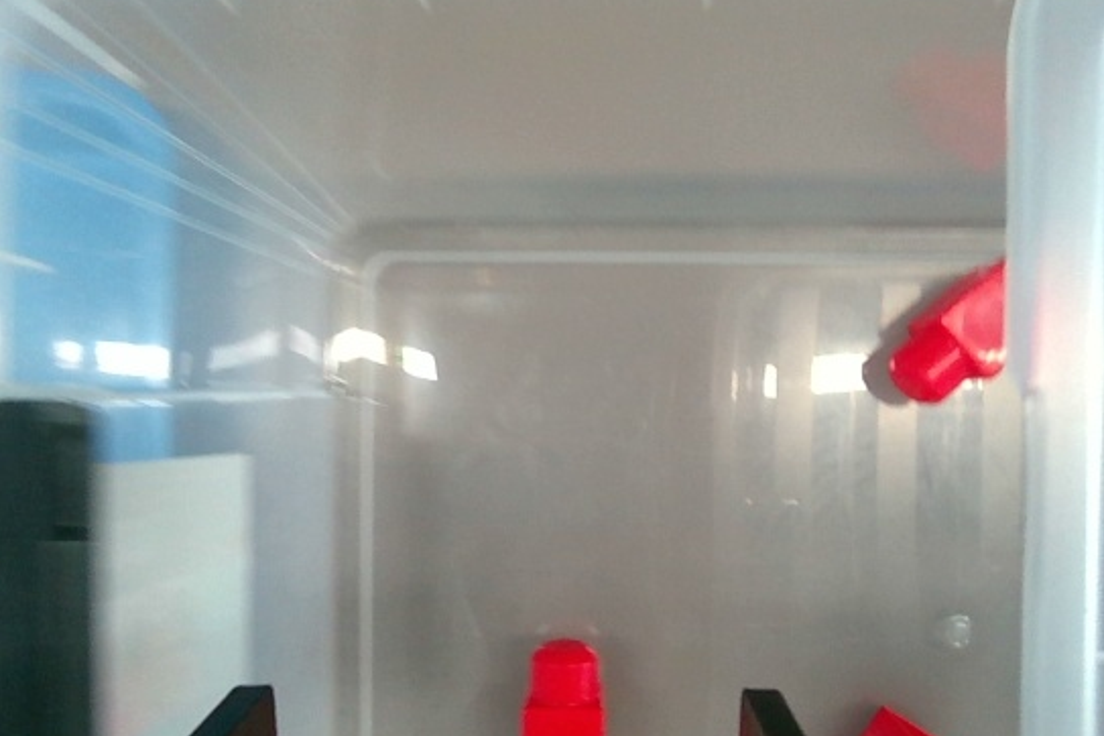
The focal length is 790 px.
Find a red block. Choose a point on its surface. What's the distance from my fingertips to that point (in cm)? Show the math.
Where the fingertips would meet: pixel (507, 735), depth ~ 16.4 cm
Red block: pixel (564, 724), depth ~ 29.5 cm
Forward = object depth - fingertip depth = 29.5 - 16.4 = 13.1 cm
Right of the fingertips ~ 1.3 cm
Down from the fingertips ~ 4.6 cm
Total distance = sqrt(forward**2 + right**2 + down**2) = sqrt(13.1**2 + 1.3**2 + 4.6**2) = 13.9 cm
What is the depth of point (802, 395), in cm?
32.4
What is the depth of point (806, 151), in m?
0.25
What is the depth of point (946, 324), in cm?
29.4
